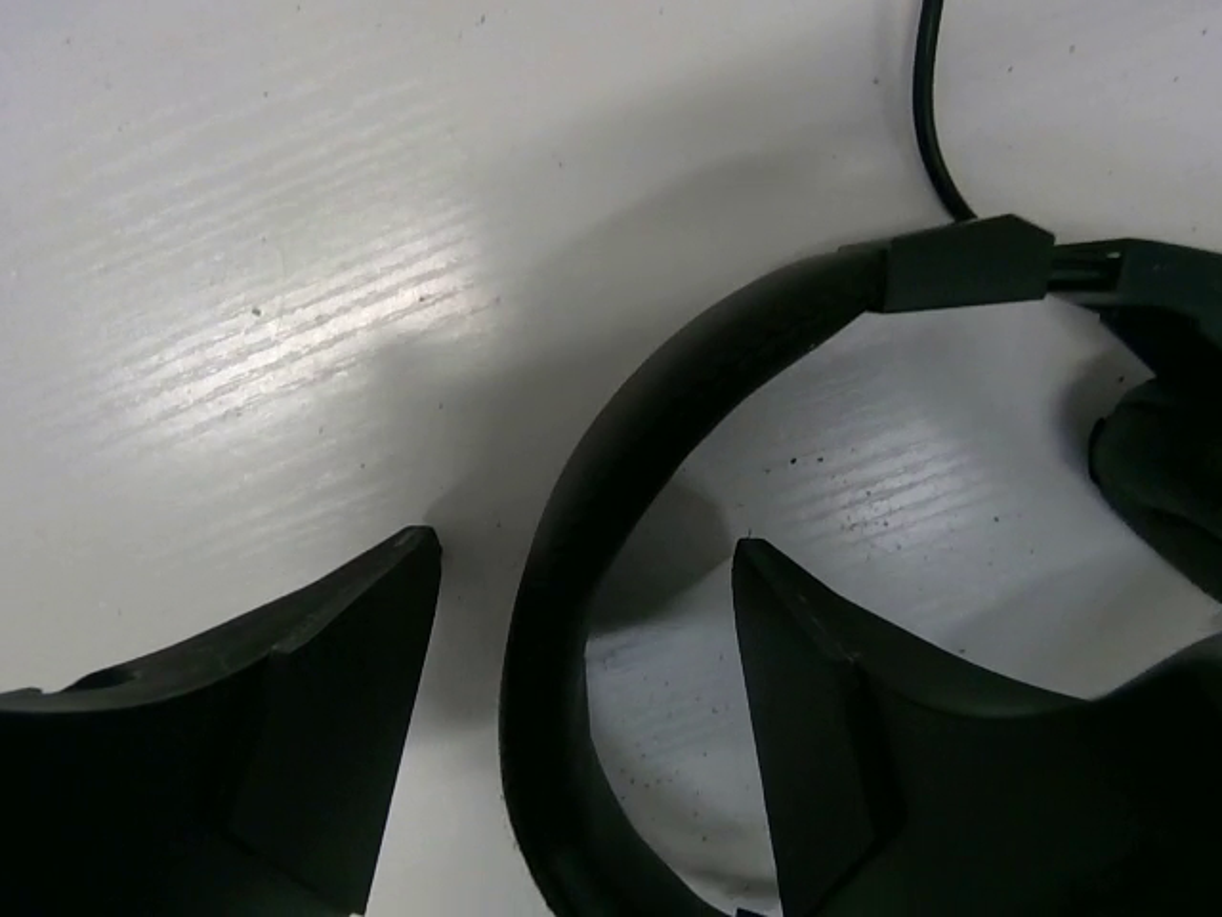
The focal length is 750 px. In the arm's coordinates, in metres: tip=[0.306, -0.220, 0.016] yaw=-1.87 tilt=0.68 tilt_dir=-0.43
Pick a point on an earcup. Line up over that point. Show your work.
Earcup: pixel (1156, 453)
Going straight down, the gripper lands at: (580, 549)
Offset right in the picture ≈ 0.106 m
Offset up in the picture ≈ 0.021 m
Picture right, in the arm's axes = (cos(yaw), sin(yaw)) = (cos(-1.87), sin(-1.87)) = (-0.295, -0.956)
Picture up, in the arm's axes = (-sin(yaw), cos(yaw)) = (0.956, -0.295)
Move = offset right × picture right + offset up × picture up = 0.106 × (-0.295, -0.956) + 0.021 × (0.956, -0.295) = (-0.011, -0.108) m
New position = tip + move = (0.306, -0.220) + (-0.011, -0.108) = (0.295, -0.328) m
Distance to move = √((-0.011)² + (-0.108)²) = 0.109 m
Lined up before the move (within 0.02 m)? 0.109 ≥ 0.02, so no
